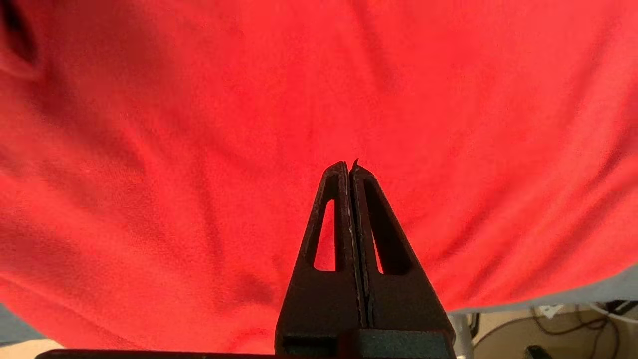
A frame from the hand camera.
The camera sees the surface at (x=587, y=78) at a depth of 6.5 in.
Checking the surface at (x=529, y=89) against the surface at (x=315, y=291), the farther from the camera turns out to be the surface at (x=529, y=89).
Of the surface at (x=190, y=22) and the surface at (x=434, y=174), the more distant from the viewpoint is the surface at (x=434, y=174).
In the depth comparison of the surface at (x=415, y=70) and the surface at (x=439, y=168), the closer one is the surface at (x=415, y=70).
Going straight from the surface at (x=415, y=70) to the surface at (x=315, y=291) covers 4.7 in.
